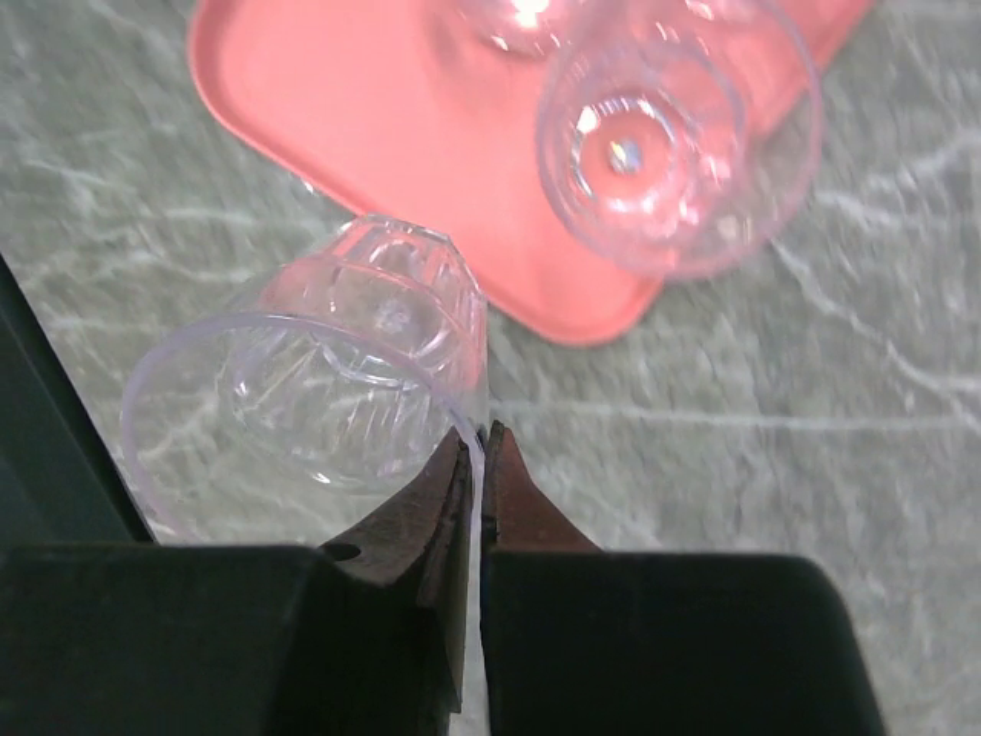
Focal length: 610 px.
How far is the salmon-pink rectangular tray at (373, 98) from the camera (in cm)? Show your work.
True size ~ 8.3 cm
Opposite edges: (385, 214), (493, 49)
Size in pixels = sqrt((493 - 385)**2 + (214 - 49)**2) = 197 px
Depth = focal length * true size / size in pixels = 610 * 8.3 / 197 = 25.7 cm
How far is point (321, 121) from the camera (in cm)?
25.8
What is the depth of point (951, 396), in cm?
29.2
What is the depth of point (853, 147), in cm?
26.2
